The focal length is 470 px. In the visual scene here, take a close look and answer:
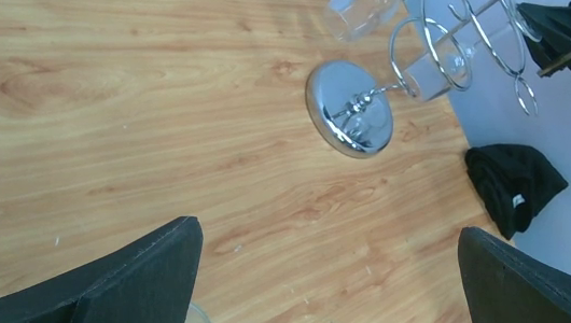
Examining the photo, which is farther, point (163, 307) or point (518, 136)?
point (518, 136)

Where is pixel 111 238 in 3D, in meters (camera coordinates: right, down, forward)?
(-0.151, 0.068, 0.419)

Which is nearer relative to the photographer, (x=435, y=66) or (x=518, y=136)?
(x=435, y=66)

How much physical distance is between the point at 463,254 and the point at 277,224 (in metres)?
0.39

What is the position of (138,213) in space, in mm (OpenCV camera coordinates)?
(-134, 48, 440)

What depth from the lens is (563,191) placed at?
0.77m

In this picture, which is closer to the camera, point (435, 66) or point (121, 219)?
point (121, 219)

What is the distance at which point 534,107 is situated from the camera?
0.79m

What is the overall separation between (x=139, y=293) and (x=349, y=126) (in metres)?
0.54

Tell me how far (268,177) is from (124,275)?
0.44 meters

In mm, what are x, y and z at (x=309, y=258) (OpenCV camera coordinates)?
(28, 111, 528)

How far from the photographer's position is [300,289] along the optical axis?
1.657 ft

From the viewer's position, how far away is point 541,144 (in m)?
0.79

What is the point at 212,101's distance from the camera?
0.54m

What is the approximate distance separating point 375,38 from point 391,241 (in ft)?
1.16

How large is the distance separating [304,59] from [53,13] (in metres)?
0.31

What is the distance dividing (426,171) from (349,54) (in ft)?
0.71

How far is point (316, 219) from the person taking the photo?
0.56 meters

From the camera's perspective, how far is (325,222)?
561 millimetres

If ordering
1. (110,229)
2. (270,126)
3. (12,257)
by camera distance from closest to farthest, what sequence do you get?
(12,257), (110,229), (270,126)

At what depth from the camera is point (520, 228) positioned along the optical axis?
2.453 ft

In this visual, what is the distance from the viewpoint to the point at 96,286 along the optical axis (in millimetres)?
91

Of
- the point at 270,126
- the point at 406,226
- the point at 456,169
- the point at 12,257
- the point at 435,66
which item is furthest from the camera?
the point at 456,169
